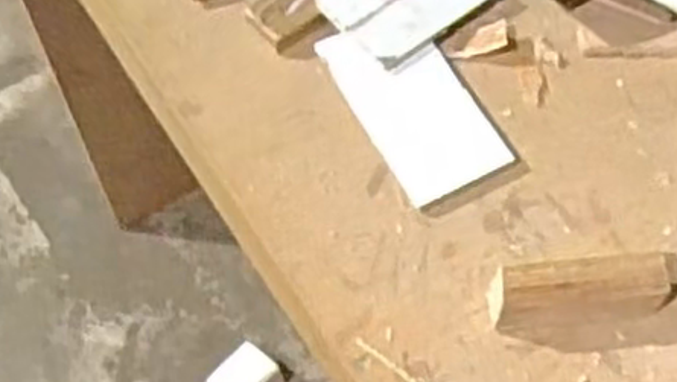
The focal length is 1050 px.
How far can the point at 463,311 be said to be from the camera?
0.443 metres

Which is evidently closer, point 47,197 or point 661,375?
point 661,375

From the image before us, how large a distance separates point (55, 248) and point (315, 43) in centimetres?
96.3

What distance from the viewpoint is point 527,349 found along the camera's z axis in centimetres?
43.4

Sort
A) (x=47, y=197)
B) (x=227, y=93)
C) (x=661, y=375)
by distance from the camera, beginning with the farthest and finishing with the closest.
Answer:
1. (x=47, y=197)
2. (x=227, y=93)
3. (x=661, y=375)

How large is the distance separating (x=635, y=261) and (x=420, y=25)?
15.2 cm

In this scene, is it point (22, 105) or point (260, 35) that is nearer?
point (260, 35)

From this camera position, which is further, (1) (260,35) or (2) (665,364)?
(1) (260,35)

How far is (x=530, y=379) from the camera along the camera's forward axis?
0.428 m

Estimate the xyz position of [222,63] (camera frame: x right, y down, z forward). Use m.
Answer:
(-0.056, -0.062, 0.510)

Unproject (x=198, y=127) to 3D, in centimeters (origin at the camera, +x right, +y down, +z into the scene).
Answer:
(-6.5, -3.0, 48.9)

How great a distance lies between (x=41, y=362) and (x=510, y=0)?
38.14 inches

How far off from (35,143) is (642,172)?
1118 mm

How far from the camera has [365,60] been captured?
1.630 feet

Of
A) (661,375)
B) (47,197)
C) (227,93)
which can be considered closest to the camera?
(661,375)

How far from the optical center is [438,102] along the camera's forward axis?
1.606ft

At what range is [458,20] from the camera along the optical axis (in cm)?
50.8

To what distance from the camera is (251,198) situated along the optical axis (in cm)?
46.9

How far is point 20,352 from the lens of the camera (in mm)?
1319

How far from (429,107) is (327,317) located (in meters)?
0.111

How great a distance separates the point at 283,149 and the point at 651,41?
0.184 metres

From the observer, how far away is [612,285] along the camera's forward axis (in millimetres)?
419

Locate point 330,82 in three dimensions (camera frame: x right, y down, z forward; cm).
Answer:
(-0.4, -5.2, 50.2)
